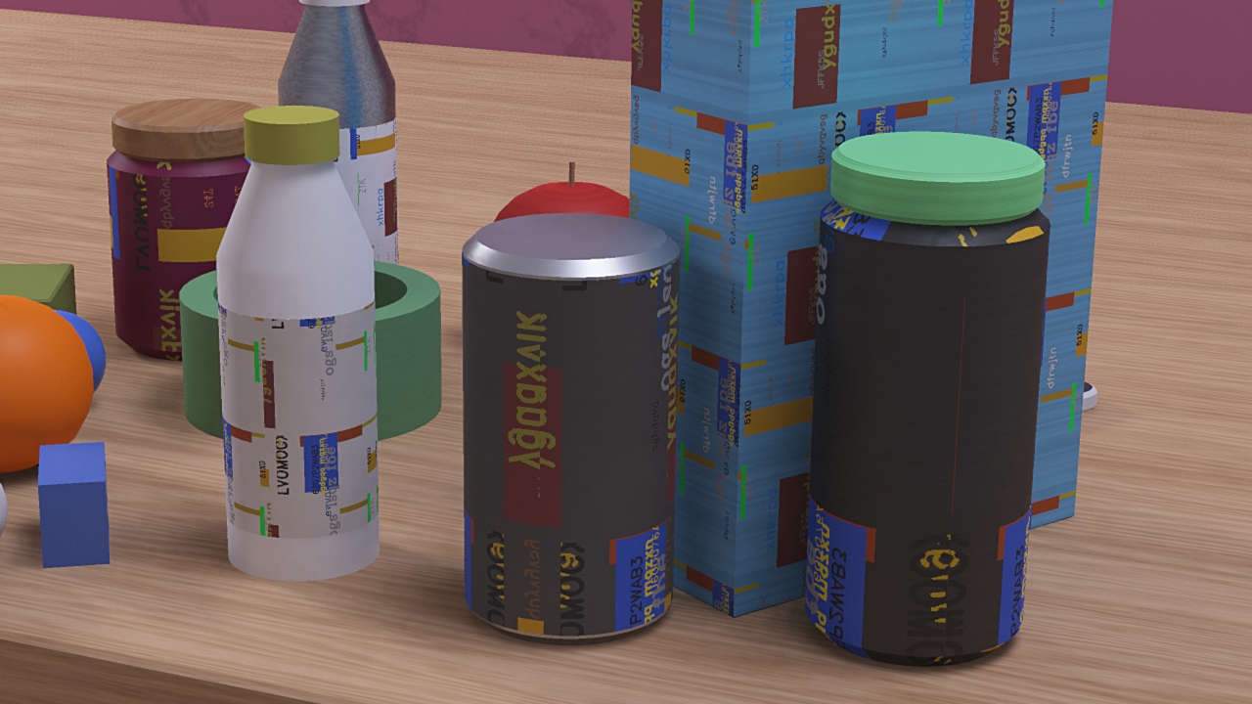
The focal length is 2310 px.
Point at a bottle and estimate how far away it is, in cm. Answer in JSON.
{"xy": [297, 358], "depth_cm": 73.1}
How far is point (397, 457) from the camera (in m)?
0.869
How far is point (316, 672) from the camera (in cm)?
68.7
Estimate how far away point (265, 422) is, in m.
0.738
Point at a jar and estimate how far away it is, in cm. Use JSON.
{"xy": [925, 395], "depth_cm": 66.5}
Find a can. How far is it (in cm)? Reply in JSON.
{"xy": [569, 425], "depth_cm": 68.3}
